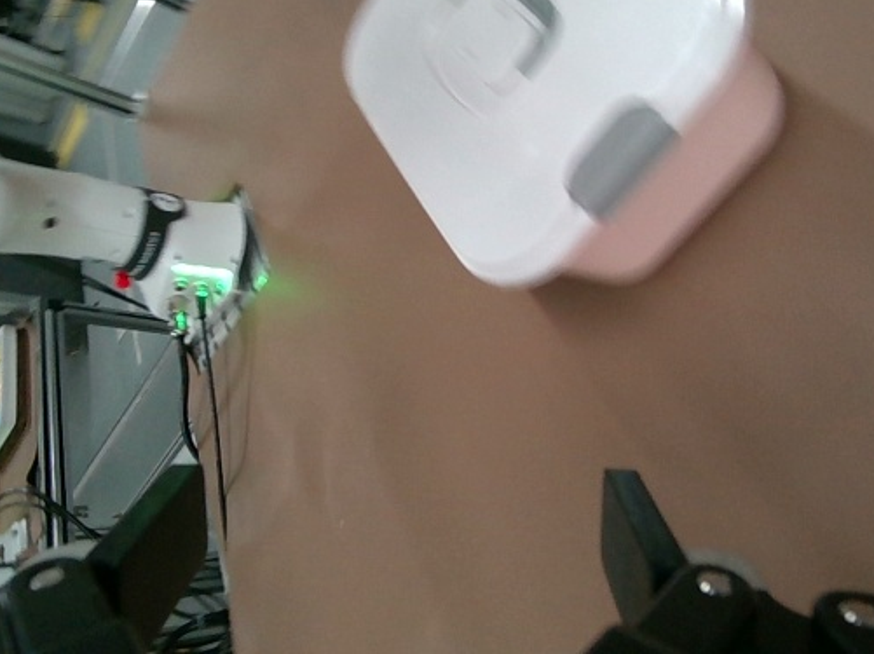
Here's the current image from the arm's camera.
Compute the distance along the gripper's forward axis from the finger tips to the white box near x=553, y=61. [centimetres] about 28.9 centimetres
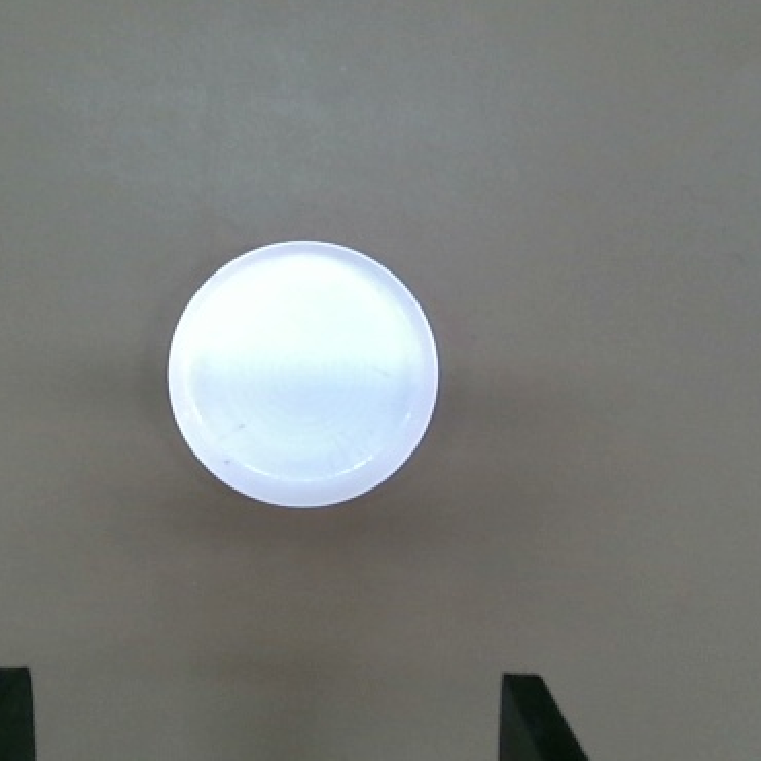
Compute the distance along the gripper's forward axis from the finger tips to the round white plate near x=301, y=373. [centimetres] about 40.2 centimetres
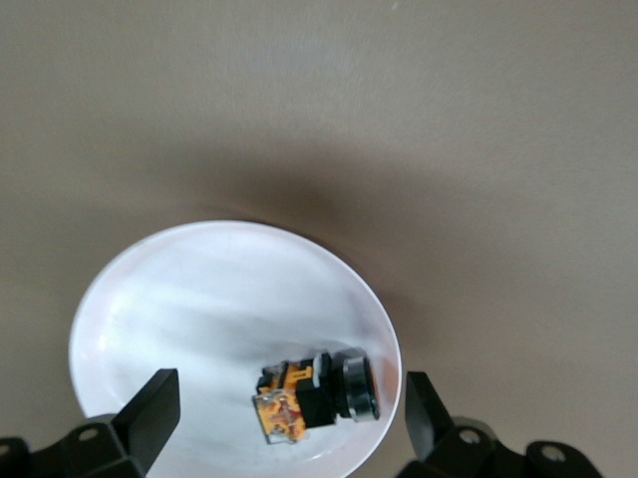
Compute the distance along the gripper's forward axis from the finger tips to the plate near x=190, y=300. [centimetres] about 5.6 centimetres
